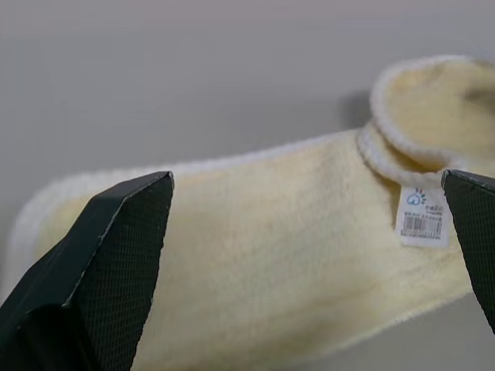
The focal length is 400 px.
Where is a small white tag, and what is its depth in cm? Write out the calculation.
Pixel: (422, 216)
Edge pixels: (421, 246), (424, 189)
Size in pixels = √((424 - 421)² + (246 - 189)²) = 57 px
True size ≈ 2.9 cm
Distance = focal length × true size / size in pixels = 400 × 2.9 / 57 = 20.4 cm
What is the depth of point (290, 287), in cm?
17.2
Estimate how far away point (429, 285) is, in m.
0.181
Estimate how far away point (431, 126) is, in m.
0.247
